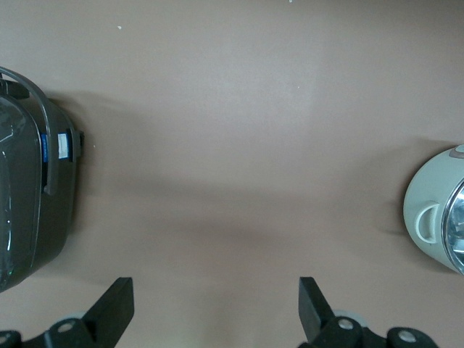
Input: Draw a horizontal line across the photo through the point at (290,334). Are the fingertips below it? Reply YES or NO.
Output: NO
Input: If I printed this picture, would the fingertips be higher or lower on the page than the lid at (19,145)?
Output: lower
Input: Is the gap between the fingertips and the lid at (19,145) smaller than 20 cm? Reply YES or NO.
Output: NO
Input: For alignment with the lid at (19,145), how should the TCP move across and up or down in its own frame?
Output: left: 32.2 cm; up: 8.8 cm
